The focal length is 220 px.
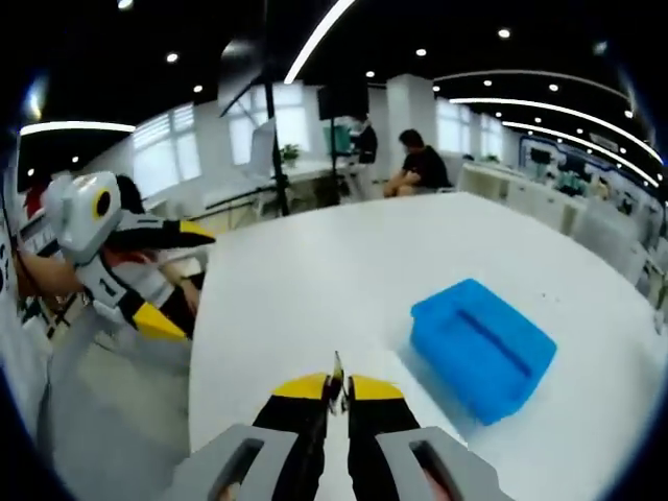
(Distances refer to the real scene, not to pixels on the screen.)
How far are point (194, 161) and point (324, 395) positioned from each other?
4.478 metres

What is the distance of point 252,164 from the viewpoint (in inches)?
32.65

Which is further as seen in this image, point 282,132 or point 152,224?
point 282,132

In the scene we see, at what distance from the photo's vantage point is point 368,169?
90.56 inches

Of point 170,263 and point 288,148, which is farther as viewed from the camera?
point 288,148

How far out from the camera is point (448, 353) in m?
0.198

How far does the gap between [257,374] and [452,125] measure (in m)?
5.586

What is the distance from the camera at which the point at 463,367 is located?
177mm

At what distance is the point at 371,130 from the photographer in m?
2.246

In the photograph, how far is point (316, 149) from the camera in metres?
3.781

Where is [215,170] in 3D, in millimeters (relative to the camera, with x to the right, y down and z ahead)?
(-2234, -1743, 3334)

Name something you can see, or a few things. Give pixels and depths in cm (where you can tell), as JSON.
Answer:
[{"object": "container", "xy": [482, 344], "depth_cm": 23.4}, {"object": "tweezers", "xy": [337, 367]}]

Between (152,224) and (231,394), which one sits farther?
(231,394)

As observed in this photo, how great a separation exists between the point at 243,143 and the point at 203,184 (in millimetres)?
1064

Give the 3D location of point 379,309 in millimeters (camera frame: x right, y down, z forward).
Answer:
(64, 67, 324)

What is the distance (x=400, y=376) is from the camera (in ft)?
0.736

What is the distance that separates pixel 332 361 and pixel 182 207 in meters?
4.462

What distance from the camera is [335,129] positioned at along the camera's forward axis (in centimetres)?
156.1
